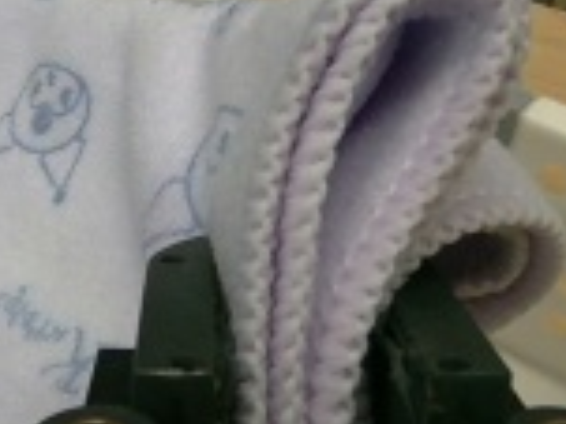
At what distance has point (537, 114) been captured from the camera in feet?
0.691

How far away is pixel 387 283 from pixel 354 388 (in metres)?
0.012

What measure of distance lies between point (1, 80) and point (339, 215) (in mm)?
89

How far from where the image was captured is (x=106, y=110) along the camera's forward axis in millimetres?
138

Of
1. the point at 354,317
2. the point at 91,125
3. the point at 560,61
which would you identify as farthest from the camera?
the point at 560,61

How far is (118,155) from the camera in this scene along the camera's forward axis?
13.1 cm

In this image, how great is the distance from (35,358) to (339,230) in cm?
4.8

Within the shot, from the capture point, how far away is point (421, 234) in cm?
9.0

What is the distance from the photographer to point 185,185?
0.119 meters

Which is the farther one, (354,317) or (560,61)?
(560,61)

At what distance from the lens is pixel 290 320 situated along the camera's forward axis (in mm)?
83

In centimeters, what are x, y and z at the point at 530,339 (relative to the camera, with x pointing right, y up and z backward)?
(7.2, -3.8, -24.5)

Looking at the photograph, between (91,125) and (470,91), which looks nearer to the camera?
(470,91)

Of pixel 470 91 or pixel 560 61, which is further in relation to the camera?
pixel 560 61

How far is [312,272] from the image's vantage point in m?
0.085

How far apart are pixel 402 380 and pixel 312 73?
0.104ft

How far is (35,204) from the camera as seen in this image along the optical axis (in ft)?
0.424

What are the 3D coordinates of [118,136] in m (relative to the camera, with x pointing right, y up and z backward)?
(-0.027, 0.012, -0.133)

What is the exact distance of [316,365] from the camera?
3.28 inches

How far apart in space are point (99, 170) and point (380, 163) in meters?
0.059

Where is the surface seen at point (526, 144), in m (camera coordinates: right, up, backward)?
(0.061, 0.017, -0.213)

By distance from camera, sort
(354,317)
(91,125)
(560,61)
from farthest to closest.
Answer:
(560,61), (91,125), (354,317)

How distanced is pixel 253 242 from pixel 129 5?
0.270 feet
